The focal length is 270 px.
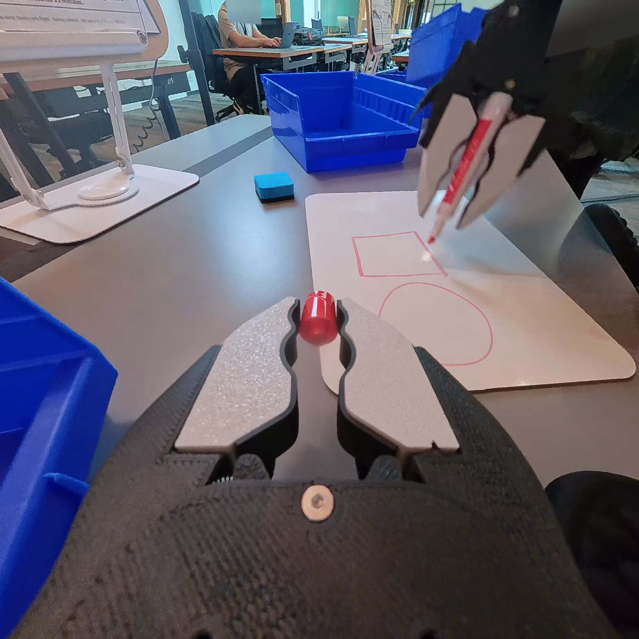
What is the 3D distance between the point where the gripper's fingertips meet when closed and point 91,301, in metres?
0.225

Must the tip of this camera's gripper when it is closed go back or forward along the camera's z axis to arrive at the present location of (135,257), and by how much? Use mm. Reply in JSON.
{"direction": "forward", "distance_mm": 142}

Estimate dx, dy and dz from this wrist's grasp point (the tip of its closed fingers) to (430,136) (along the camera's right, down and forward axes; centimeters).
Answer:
(9.5, -14.8, 8.5)

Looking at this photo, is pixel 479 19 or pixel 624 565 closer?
pixel 624 565

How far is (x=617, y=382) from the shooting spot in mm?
187

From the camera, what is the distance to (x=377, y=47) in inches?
35.80

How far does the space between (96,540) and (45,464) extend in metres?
0.090

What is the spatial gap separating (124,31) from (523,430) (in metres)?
0.549

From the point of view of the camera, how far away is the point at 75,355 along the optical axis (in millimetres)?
139

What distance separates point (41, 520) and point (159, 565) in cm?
10.1

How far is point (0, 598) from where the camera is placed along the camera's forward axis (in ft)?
0.268

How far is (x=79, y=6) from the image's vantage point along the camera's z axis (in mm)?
275

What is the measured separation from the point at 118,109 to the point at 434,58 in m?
0.626

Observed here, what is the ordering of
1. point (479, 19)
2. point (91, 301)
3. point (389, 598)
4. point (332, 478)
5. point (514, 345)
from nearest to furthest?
1. point (389, 598)
2. point (332, 478)
3. point (514, 345)
4. point (91, 301)
5. point (479, 19)

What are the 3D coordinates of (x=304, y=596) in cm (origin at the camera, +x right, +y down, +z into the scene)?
(-0.2, 4.1, 3.9)

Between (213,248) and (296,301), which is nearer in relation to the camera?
(296,301)

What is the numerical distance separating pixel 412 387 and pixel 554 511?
12.0cm

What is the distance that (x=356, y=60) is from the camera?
437.1 cm

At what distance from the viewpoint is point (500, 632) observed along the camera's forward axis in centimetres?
3.7

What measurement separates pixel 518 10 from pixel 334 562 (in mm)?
320

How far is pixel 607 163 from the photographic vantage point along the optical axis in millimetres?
2546

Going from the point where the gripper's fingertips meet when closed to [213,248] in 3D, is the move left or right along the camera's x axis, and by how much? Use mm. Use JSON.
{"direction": "left", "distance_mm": 118}

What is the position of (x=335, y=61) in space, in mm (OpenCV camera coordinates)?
(237, -3721, 3860)

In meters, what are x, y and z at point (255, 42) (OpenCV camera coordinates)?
(-0.704, -3.025, 2.931)

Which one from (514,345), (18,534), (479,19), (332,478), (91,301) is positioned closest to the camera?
(18,534)

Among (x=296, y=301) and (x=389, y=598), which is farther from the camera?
(x=296, y=301)

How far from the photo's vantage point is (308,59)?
3.138m
